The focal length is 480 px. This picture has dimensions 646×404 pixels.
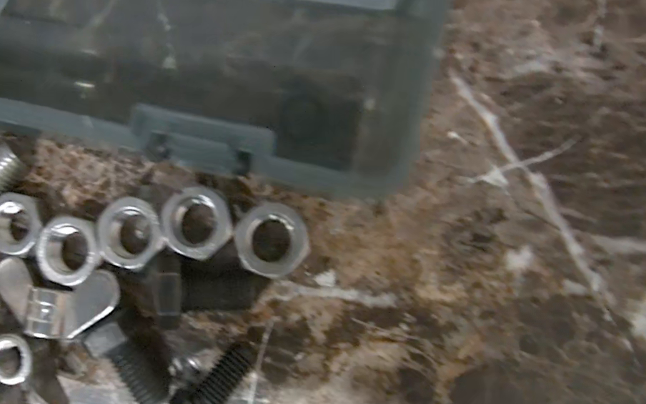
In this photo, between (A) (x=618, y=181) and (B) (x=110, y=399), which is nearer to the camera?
(B) (x=110, y=399)

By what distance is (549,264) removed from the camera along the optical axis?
185 mm

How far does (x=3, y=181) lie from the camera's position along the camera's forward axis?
0.513ft

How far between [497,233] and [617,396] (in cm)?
6.0

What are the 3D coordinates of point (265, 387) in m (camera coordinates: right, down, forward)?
(-0.020, 0.062, 0.169)

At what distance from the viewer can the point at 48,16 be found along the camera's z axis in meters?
0.174

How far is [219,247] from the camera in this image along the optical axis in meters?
0.161

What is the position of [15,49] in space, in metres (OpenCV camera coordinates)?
(-0.118, -0.057, 0.170)

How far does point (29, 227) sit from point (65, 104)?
0.046 m

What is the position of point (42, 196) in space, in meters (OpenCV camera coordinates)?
(-0.107, -0.003, 0.168)

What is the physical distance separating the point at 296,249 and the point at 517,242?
0.238 feet

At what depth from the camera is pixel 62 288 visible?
161 millimetres

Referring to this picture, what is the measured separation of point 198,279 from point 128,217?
0.037m

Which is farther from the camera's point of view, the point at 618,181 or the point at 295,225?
the point at 618,181

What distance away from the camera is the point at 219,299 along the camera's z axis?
6.19 inches

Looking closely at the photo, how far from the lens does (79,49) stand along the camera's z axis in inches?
6.86

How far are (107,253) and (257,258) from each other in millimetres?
53

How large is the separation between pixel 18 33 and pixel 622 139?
212 mm

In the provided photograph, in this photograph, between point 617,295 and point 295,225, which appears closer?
point 295,225

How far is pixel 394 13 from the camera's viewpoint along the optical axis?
0.600 feet

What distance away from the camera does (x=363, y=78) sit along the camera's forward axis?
0.183 metres
